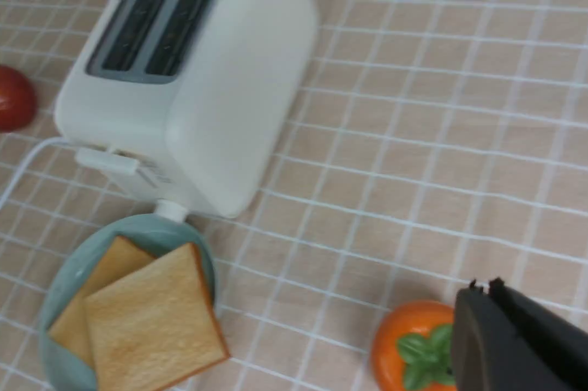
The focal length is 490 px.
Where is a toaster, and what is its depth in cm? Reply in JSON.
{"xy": [183, 80], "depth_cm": 34.8}
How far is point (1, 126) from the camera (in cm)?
58.5
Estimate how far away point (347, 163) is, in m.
0.481
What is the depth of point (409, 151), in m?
0.463
